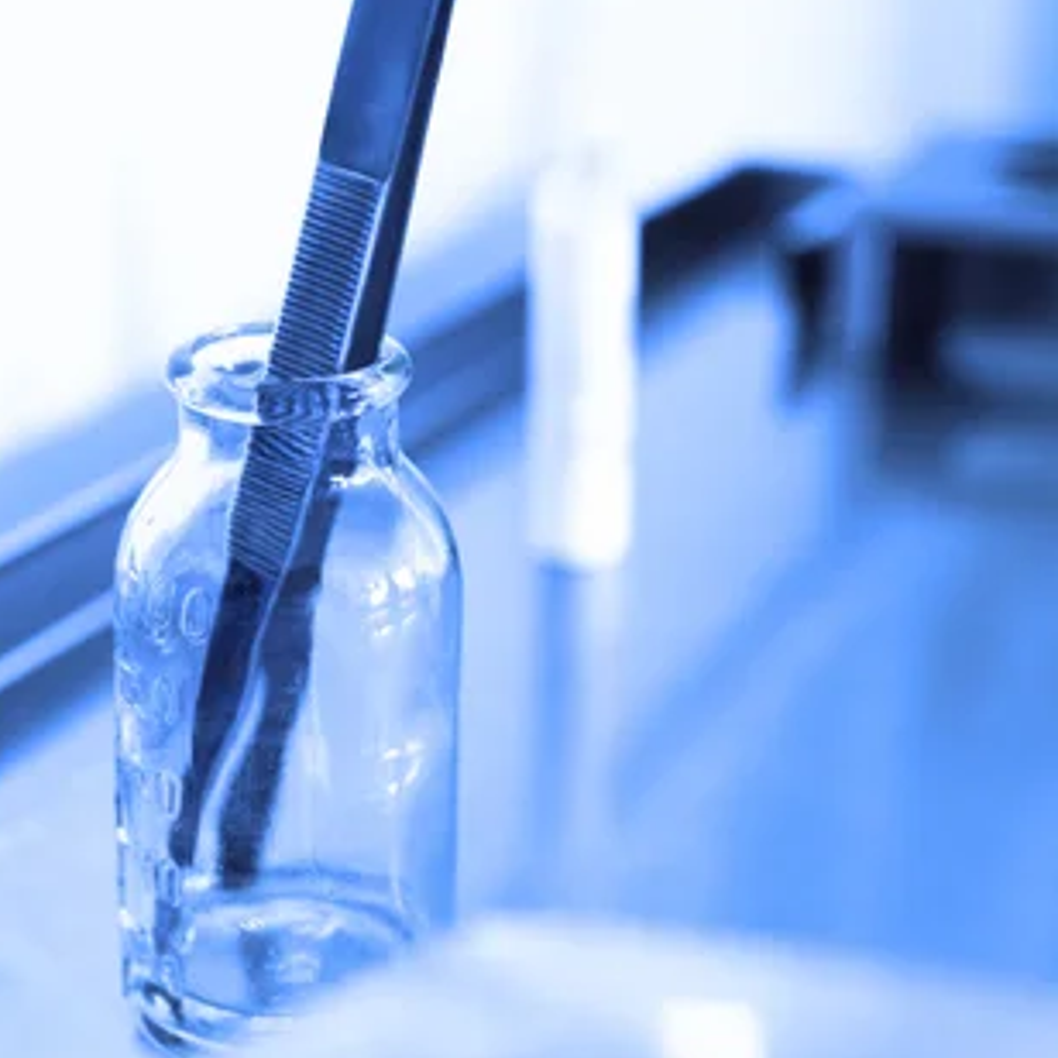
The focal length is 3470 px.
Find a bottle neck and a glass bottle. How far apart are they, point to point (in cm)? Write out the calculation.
Bottle neck: at (331, 434), depth ≈ 50.3 cm
Glass bottle: at (297, 705), depth ≈ 50.7 cm
Offset across the image ≈ 4.0 cm
Depth offset = 50.7 − 50.3 = 0.4 cm
Distance = √(offset across the image² + depth offset²) = √(4.0² + 0.4²) = 4.0 cm
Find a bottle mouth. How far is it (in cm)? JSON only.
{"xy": [269, 396], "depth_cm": 50.1}
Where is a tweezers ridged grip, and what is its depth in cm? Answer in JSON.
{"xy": [304, 362], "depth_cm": 50.1}
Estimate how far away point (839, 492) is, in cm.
72.4
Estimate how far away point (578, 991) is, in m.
0.41
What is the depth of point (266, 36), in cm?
69.1
